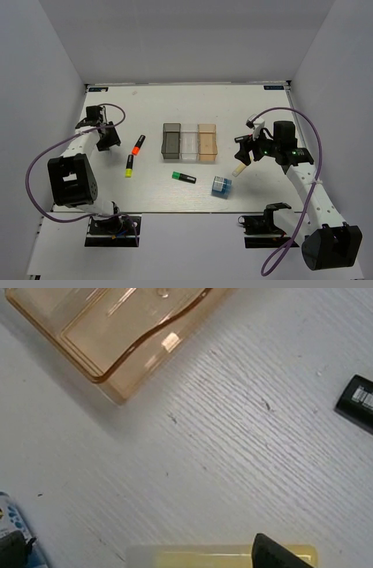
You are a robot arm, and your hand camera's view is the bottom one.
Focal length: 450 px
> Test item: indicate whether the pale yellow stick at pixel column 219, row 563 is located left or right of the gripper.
right
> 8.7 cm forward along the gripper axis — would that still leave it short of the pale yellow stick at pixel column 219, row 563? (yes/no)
no
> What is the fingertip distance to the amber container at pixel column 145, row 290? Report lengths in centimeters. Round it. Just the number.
22
